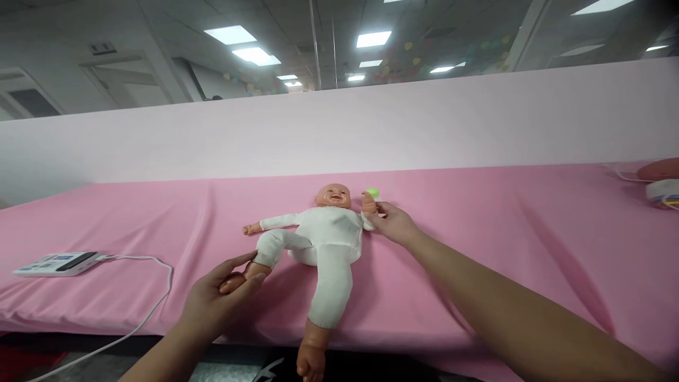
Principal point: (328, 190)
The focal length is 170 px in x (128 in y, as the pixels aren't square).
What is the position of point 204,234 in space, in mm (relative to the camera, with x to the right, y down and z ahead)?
(-372, 177, 509)

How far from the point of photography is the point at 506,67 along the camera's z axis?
1548 mm

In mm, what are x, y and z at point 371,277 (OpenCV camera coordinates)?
(85, 227, 334)

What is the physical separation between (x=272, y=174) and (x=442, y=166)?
115.5 centimetres

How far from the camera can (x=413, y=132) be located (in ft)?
3.749

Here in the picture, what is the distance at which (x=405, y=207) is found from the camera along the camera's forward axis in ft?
1.837

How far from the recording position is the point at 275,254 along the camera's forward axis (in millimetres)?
300

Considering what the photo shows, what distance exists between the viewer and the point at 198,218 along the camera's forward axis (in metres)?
0.592

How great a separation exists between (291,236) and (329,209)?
155mm

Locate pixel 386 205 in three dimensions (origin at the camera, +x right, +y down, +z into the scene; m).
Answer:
(0.137, 0.045, 0.398)

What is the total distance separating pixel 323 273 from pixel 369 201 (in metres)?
0.213

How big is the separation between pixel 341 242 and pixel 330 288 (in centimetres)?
11.2

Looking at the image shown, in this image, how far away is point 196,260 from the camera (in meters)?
0.420

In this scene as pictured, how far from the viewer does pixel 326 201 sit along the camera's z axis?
1.549 feet

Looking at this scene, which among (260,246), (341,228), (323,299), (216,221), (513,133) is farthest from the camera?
(513,133)

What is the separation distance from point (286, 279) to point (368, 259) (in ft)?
0.582

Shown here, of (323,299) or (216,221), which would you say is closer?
(323,299)

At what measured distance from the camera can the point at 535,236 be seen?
16.19 inches

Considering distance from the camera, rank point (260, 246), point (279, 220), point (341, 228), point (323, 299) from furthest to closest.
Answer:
point (279, 220) → point (341, 228) → point (260, 246) → point (323, 299)

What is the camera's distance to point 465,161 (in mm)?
1304

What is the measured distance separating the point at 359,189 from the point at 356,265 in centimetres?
41.3

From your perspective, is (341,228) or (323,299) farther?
(341,228)
